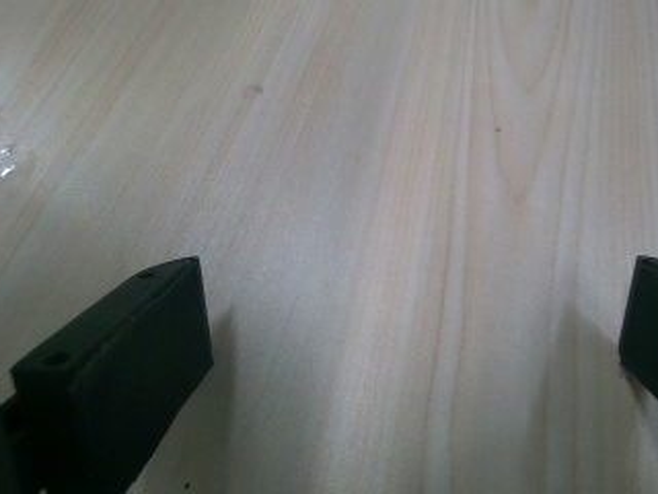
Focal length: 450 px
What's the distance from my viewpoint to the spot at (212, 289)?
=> approximately 10.9cm
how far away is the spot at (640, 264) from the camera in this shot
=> approximately 7.4cm
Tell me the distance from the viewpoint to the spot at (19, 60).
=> approximately 14.8cm
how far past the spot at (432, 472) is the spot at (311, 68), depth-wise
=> approximately 5.2cm
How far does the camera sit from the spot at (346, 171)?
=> approximately 12.1cm
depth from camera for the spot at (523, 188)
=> approximately 11.5cm
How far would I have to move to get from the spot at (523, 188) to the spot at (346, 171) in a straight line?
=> approximately 4.8cm
